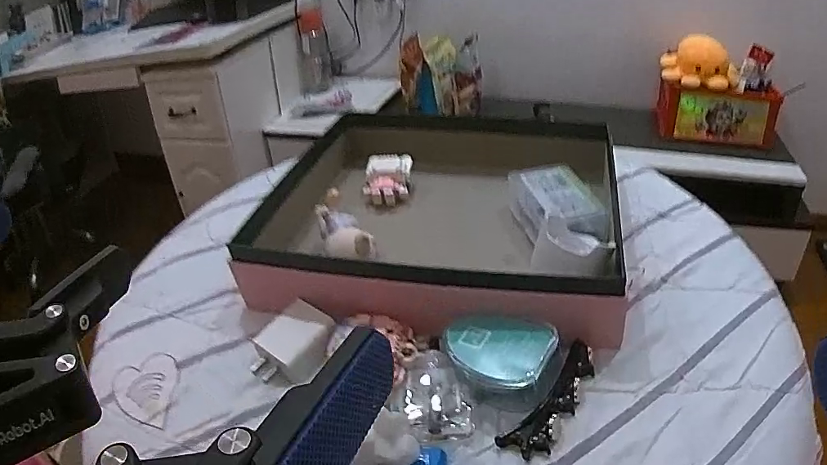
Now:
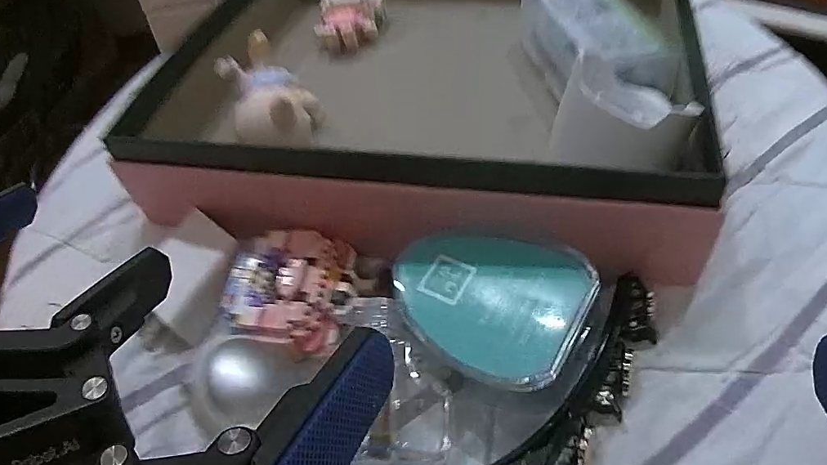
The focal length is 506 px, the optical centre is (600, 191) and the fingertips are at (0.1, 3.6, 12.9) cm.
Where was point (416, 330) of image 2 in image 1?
[456, 362]
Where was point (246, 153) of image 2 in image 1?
[331, 262]
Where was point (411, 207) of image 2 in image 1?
[448, 299]
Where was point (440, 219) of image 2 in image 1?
[467, 307]
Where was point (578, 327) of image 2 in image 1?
[549, 356]
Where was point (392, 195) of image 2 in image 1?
[435, 292]
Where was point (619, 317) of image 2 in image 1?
[571, 362]
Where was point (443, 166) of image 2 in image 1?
[466, 275]
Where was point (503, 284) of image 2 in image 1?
[506, 338]
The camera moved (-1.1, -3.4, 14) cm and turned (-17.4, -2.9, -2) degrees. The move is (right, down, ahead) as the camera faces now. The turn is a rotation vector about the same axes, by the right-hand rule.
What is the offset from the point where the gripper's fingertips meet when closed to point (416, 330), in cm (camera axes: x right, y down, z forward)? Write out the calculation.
Match in image 1: (456, 362)
Lens distortion: too large to triangulate
Depth ≈ 14.8 cm
Right of the camera ≈ -5.8 cm
Down from the camera ≈ 4.4 cm
Offset = (right, down, depth) − fingertips = (-5.8, 4.4, 14.8) − (0.1, 3.6, 12.9) = (-5.9, 0.8, 1.9) cm
Between the fingers? no
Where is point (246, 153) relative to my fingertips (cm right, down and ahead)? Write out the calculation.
Match in image 1: (331, 262)
Lens distortion: too large to triangulate
Depth ≈ 15.1 cm
Right of the camera ≈ -12.9 cm
Down from the camera ≈ -1.4 cm
Offset = (right, down, depth) − fingertips = (-12.9, -1.4, 15.1) − (0.1, 3.6, 12.9) = (-13.0, -5.0, 2.2) cm
Between the fingers? no
